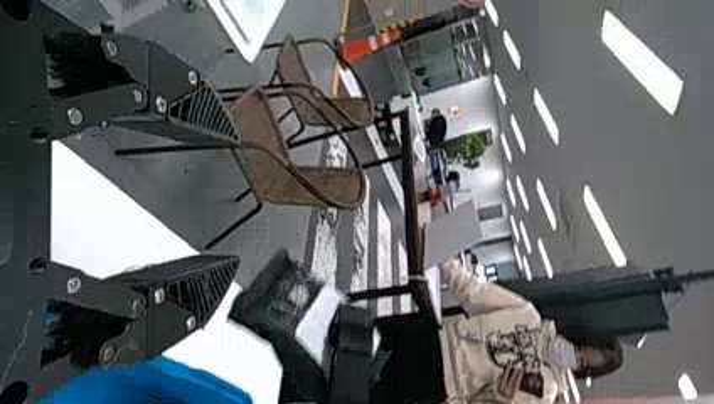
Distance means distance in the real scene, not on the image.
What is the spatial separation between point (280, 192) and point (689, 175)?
3.06m

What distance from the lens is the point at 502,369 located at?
1.48 m

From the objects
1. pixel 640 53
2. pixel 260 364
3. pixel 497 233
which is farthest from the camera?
pixel 497 233

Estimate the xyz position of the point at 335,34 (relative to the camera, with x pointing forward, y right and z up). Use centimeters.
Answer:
(497.2, -29.4, 227.8)

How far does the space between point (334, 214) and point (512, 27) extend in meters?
5.95

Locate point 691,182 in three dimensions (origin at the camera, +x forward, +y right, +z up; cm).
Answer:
(271.9, 251.3, 13.5)

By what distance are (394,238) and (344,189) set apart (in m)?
3.91

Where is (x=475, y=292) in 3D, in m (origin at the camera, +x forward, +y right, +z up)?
(1.702, 0.553, -0.429)

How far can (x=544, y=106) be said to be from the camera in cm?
602.1

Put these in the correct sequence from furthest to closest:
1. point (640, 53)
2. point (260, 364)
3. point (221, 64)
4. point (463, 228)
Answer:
point (640, 53)
point (221, 64)
point (463, 228)
point (260, 364)

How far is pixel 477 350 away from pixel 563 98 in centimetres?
475.1

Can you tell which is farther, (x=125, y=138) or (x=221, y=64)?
(x=221, y=64)

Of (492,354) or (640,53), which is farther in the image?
(640,53)

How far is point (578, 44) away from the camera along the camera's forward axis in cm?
414.5

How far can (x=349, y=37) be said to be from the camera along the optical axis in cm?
493.0

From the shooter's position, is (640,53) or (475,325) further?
(640,53)

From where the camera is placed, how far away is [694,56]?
2.34 m

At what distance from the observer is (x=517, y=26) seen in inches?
258.49

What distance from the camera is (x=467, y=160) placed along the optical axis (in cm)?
1010.0

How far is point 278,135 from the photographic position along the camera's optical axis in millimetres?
1674

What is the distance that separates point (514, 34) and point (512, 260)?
6.26 meters

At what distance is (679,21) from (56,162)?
3374 millimetres

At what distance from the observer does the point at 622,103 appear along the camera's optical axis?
346.8 cm
